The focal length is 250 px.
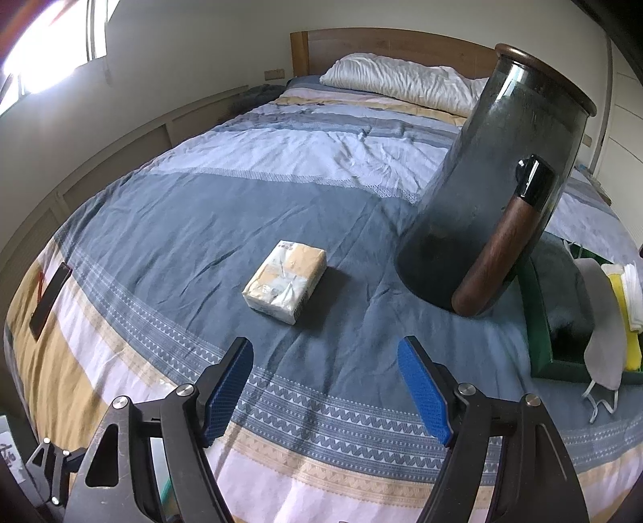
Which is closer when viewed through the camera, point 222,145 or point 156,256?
point 156,256

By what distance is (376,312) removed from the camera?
0.197 meters

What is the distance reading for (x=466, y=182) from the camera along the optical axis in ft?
0.447

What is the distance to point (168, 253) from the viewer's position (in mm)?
259

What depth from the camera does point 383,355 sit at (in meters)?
0.172

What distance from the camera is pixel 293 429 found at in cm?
13.8

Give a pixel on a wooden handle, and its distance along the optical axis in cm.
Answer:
(498,258), 12.5 cm

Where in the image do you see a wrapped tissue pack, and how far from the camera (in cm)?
(285, 281), 19.0 cm

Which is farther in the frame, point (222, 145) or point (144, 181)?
point (222, 145)

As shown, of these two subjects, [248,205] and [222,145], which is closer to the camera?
[248,205]

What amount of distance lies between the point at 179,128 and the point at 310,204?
1.464 metres

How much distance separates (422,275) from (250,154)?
0.439 meters

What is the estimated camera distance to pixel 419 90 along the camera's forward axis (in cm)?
81.9

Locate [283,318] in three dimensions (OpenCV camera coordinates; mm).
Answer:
(-30, 32, 187)

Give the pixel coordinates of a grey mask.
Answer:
(603, 322)

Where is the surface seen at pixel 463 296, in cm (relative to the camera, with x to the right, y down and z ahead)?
(9.7, 1.4, 15.4)

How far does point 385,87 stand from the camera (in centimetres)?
87.2

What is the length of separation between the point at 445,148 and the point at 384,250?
0.442 meters

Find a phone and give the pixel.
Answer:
[50, 300]

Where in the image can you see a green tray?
(539, 322)

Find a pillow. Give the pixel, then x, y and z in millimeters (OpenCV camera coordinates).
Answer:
(402, 84), at (350, -858, 832)

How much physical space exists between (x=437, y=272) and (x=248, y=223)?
21.6 centimetres

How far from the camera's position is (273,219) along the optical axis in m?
0.289
